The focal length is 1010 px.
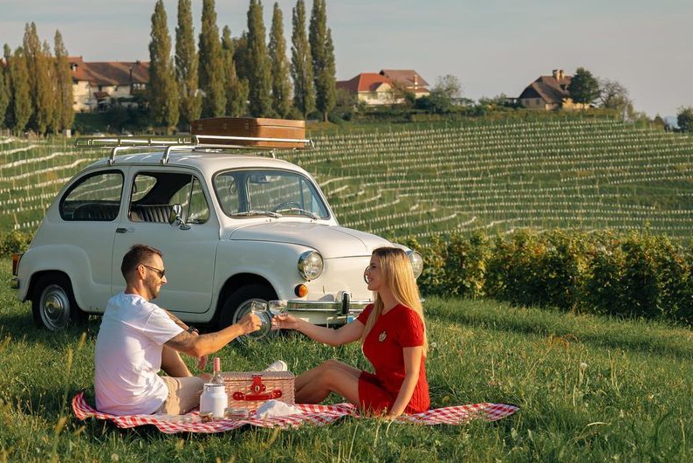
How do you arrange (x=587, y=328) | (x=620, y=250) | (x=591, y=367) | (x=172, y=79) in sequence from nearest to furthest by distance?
1. (x=591, y=367)
2. (x=587, y=328)
3. (x=620, y=250)
4. (x=172, y=79)

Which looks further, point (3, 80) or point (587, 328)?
point (3, 80)

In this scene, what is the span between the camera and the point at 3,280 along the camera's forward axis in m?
15.1

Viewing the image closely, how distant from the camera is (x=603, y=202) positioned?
60279 millimetres

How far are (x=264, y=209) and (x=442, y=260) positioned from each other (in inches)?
283

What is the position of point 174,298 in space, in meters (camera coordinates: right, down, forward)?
(-1.65, 0.64, 9.56)

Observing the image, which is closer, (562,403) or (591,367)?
(562,403)

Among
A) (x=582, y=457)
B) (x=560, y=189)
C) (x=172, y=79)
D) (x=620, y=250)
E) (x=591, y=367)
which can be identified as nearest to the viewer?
(x=582, y=457)

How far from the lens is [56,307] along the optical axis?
10.4 metres

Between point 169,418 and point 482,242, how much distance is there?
11.2 metres

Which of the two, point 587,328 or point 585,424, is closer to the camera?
point 585,424

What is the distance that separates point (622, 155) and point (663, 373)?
68.4m

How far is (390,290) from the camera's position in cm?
650

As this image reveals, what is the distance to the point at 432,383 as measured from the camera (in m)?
7.63

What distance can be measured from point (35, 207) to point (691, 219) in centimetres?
3506

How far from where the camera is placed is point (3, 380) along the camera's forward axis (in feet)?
23.0

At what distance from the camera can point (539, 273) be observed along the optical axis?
16044 mm

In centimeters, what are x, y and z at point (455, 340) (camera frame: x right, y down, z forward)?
(105, 105, 981)

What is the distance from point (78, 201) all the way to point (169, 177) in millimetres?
1093

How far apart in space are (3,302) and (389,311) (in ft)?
24.6

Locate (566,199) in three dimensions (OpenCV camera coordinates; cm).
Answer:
(1310, -191, 6096)

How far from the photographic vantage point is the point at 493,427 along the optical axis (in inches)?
247

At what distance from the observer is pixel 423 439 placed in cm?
590
